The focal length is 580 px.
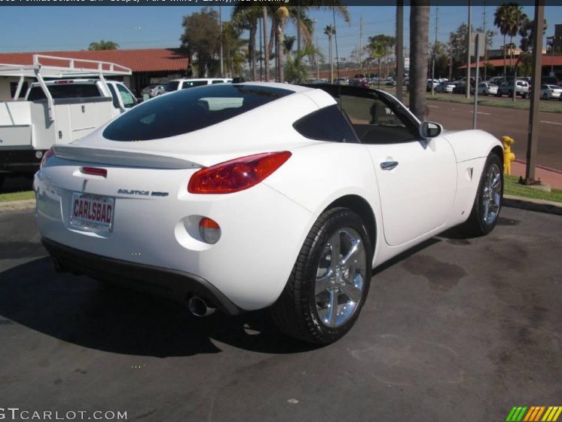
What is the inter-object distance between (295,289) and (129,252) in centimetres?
93

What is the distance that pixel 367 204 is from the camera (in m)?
3.80

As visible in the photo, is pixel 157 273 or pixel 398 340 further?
pixel 398 340

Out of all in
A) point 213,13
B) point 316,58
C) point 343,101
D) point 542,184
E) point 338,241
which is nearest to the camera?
point 338,241

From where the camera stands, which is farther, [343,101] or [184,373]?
[343,101]

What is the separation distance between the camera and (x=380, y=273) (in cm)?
492

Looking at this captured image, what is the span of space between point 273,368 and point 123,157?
1466mm

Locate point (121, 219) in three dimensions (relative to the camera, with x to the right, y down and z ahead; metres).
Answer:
(-0.87, 0.05, 3.16)

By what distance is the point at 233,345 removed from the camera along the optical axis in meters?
3.62

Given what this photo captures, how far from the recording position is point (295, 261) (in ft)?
10.5

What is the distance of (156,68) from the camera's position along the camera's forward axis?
46399 mm

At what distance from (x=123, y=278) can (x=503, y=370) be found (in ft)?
7.28

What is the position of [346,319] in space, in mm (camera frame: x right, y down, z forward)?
(411, 686, 3638)

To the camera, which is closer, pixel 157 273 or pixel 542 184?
pixel 157 273

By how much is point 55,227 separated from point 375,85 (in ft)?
194

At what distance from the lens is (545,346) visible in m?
3.58

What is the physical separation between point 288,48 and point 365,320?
47965mm

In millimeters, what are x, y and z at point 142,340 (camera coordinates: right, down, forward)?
(-879, 822, 3672)

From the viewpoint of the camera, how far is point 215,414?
2845 mm

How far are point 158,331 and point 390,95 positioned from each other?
2881mm

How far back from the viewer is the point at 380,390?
3.06 metres

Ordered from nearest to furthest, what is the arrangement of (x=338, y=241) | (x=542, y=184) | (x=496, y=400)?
(x=496, y=400)
(x=338, y=241)
(x=542, y=184)

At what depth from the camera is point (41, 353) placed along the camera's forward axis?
3.50 m
